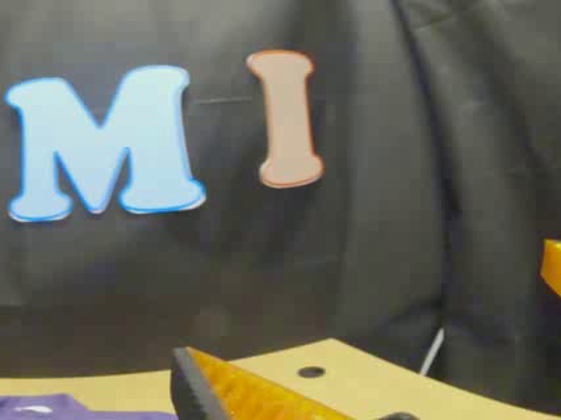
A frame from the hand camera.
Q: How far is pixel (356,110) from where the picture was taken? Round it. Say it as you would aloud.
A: One hundred two centimetres.
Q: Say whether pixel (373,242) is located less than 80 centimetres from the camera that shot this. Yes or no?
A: No.
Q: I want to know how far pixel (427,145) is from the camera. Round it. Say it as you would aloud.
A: One hundred five centimetres.
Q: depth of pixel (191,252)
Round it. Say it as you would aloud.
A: Eighty-eight centimetres.
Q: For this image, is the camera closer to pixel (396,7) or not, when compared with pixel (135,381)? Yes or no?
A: No.
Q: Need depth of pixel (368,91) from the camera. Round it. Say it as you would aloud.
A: One hundred two centimetres.
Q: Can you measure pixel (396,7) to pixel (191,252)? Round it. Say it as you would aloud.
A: Eighty-nine centimetres.
